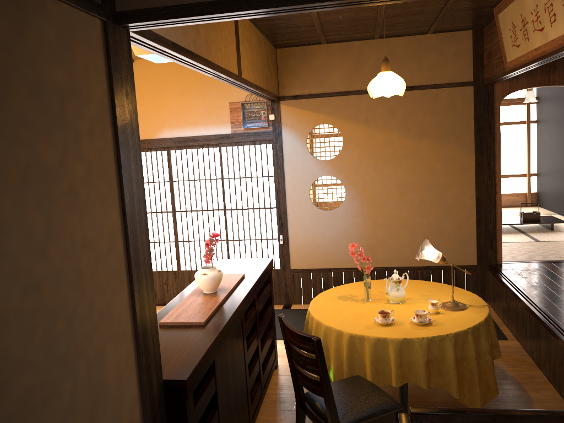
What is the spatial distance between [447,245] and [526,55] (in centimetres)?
238

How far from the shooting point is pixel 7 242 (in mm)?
1251

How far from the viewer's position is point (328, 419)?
102 inches

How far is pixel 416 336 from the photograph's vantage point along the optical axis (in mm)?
3073

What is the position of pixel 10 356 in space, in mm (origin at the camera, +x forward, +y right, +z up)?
(1243, -692, -405)

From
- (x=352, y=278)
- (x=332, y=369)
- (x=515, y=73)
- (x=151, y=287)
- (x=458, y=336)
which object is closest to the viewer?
(x=151, y=287)

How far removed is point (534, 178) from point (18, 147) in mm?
14119

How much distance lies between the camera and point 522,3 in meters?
3.72

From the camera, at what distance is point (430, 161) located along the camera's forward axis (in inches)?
216

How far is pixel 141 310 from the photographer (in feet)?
6.40

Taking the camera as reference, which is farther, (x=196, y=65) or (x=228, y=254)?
(x=228, y=254)

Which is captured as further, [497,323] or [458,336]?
[497,323]

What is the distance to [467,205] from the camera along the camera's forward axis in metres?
5.48

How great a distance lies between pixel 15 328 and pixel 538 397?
3.61m

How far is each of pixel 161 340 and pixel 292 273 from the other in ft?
11.2

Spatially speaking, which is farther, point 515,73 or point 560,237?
point 560,237

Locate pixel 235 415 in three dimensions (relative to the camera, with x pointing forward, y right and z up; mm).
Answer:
(2914, -278, -1299)

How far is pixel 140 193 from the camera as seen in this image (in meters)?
1.98

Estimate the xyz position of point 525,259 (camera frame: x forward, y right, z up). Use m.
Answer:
(5.66, 2.82, -0.72)

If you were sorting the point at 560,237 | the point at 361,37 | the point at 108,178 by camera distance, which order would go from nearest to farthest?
the point at 108,178 < the point at 361,37 < the point at 560,237

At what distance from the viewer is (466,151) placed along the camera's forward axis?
17.8ft

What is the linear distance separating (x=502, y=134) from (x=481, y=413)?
1287cm

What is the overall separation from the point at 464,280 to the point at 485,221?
2.33ft
